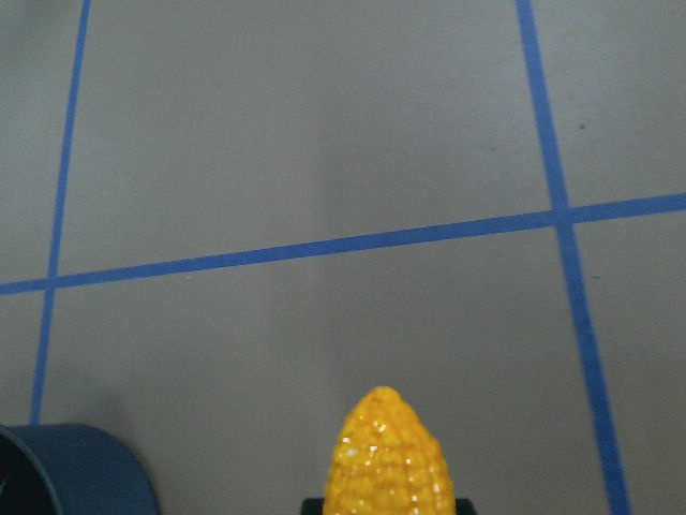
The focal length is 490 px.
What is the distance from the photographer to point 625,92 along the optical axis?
12.02 inches

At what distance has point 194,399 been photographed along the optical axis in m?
0.344

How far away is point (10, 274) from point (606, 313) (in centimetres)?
46.2

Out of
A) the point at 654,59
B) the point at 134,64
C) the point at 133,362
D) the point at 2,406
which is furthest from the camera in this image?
the point at 134,64

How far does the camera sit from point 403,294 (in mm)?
317

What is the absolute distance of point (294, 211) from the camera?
0.357 metres

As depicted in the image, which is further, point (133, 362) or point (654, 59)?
point (133, 362)

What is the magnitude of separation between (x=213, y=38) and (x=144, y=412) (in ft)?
1.011

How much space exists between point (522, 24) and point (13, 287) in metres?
0.454

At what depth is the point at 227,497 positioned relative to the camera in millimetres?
320

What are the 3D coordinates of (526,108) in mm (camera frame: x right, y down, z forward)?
(120, -96, 323)

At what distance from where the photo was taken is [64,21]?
1.614 feet

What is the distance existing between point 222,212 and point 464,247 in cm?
18.2

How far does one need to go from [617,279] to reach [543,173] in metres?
0.077

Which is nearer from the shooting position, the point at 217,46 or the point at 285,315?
the point at 285,315

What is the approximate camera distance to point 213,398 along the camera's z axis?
34.0 centimetres

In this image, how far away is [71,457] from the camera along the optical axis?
0.952ft

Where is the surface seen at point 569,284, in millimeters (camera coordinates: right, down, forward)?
(132, 17, 288)

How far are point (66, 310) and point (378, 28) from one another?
331 millimetres

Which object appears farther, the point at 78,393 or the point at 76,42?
the point at 76,42

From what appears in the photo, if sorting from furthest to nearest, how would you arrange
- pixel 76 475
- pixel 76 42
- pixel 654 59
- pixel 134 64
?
pixel 76 42, pixel 134 64, pixel 654 59, pixel 76 475

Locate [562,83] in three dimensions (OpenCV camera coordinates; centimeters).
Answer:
(14.2, -11.2, 31.9)

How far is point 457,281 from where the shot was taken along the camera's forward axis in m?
0.309
